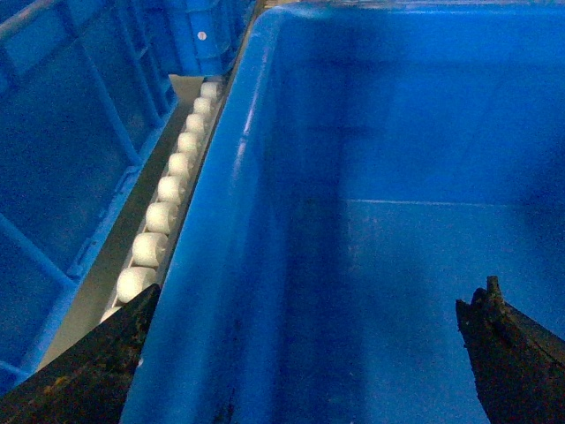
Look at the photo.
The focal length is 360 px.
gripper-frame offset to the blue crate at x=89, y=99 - 0.177 m to the left; 0.006 m up; 0.234 m forward.
